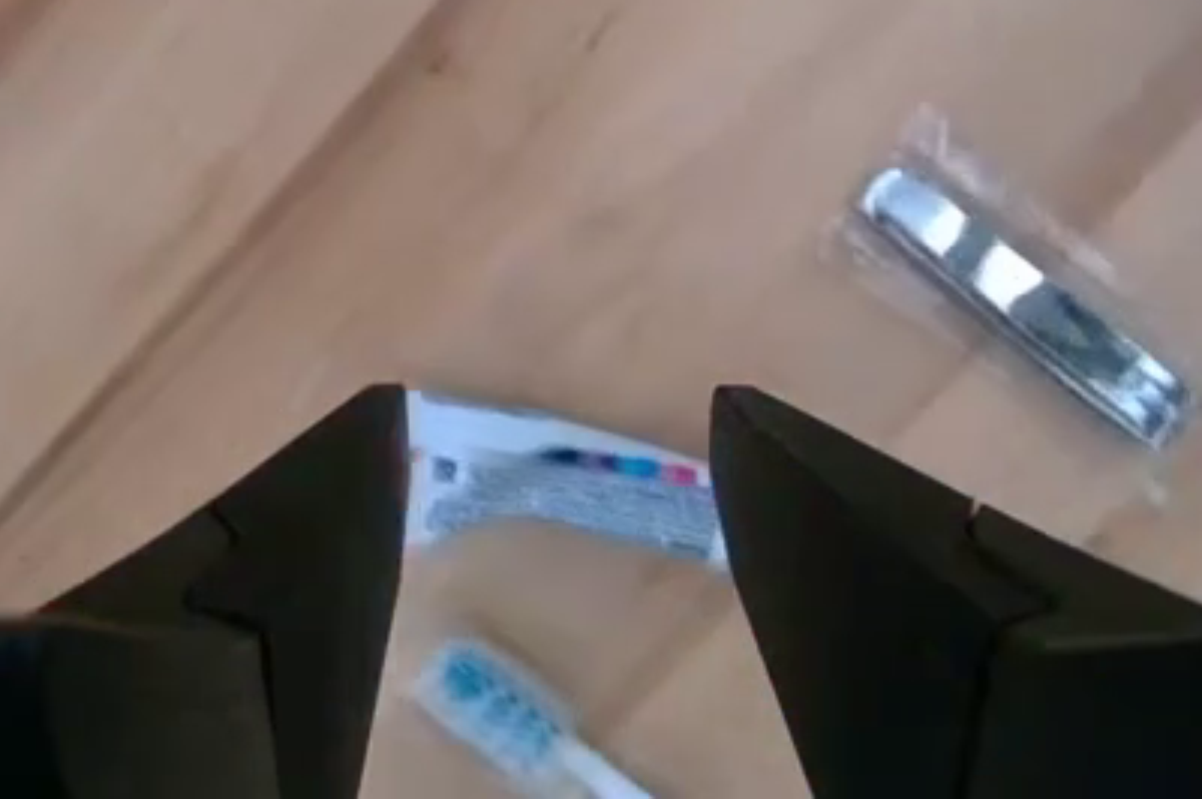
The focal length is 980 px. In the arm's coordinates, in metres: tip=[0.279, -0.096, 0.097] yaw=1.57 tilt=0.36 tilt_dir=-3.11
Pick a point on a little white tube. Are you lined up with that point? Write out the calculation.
Little white tube: pixel (557, 491)
Spot straight below the gripper: (531, 356)
Gap right in the image ≈ 0.005 m
Gap up in the image ≈ -0.026 m
Image right, in the arm's axes = (cos(yaw), sin(yaw)) = (cos(1.57), sin(1.57)) = (0.001, 1.000)
Image up, in the arm's axes = (-sin(yaw), cos(yaw)) = (-1.000, 0.001)
Move = gap right × image right + gap up × image up = 0.005 × (0.001, 1.000) + (-0.026) × (-1.000, 0.001) = (0.026, 0.005) m
Goal = tip + move = (0.279, -0.096) + (0.026, 0.005) = (0.305, -0.091) m
Distance to move = √(0.026² + 0.005²) = 0.026 m
Lined up (within 0.02 m)? 0.026 ≥ 0.02, so no
